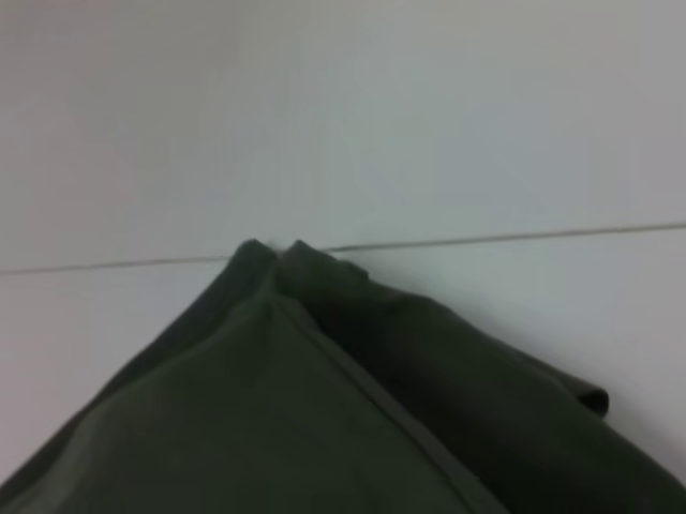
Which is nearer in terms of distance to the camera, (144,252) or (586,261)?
(586,261)

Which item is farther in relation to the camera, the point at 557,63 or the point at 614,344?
the point at 557,63

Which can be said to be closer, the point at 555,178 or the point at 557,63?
the point at 555,178

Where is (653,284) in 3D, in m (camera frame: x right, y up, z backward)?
(0.129, -0.011, -0.279)

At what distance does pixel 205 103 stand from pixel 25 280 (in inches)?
6.66

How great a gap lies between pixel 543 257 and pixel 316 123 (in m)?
0.179

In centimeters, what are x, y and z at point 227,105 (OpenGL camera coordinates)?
(-8.5, 10.8, -45.6)

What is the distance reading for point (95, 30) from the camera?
1.931 ft

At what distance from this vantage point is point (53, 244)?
419 millimetres

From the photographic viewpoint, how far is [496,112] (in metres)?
0.371

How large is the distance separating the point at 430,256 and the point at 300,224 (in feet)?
0.266

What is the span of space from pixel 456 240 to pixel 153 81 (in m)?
0.301

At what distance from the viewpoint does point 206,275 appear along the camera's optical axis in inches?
14.22

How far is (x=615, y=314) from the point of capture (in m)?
0.276

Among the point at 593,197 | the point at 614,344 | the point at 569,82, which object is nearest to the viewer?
the point at 614,344

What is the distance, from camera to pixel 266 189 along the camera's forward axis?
1.283 ft

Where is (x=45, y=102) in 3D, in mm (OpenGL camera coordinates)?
(-248, 129, -536)

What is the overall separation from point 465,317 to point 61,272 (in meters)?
0.252

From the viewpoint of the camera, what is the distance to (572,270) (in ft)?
0.967

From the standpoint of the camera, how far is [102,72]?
21.21 inches

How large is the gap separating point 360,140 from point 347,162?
0.018 meters

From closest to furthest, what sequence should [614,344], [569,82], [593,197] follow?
[614,344] < [593,197] < [569,82]

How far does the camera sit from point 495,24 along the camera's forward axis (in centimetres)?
42.0
